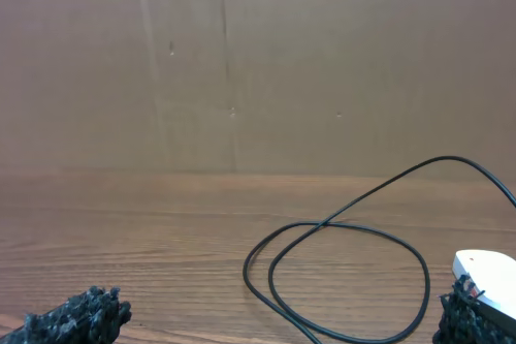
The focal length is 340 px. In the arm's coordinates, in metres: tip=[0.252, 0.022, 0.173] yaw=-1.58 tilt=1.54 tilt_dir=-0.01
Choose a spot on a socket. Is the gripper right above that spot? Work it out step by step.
Socket: pixel (508, 286)
Going straight down, the gripper lands: below the image
Gap right in the image ≈ 0.190 m
Gap up in the image ≈ 0.147 m
Image right, in the arm's axes = (cos(yaw), sin(yaw)) = (cos(-1.58), sin(-1.58)) = (-0.009, -1.000)
Image up, in the arm's axes = (-sin(yaw), cos(yaw)) = (1.000, -0.009)
Move = gap right * image right + gap up * image up = 0.190 * (-0.009, -1.000) + 0.147 * (1.000, -0.009) = (0.145, -0.191) m
New position = tip + move = (0.252, 0.022) + (0.145, -0.191) = (0.397, -0.169) m
Distance to move = sqrt(0.145^2 + (-0.191)^2) = 0.240 m
Lined up (within 0.02 m)? 0.240 >= 0.02, so no
